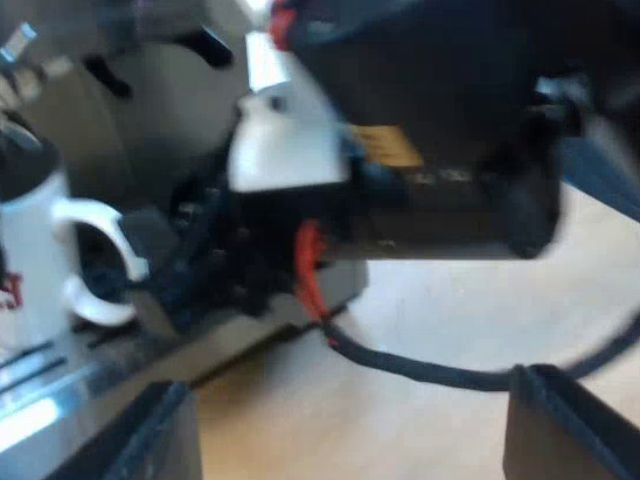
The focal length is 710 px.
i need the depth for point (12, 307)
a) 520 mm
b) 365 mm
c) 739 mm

b)

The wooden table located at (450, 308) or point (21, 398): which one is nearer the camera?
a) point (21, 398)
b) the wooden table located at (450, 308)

a)

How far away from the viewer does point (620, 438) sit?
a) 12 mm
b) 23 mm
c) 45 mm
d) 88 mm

d)

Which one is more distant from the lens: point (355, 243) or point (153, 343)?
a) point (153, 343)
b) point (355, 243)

a)

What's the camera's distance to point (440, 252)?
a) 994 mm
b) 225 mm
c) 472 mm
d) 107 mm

b)

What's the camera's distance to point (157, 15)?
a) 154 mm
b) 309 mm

b)

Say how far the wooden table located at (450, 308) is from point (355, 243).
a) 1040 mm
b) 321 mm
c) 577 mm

b)

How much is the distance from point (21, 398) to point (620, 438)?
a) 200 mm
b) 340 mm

b)

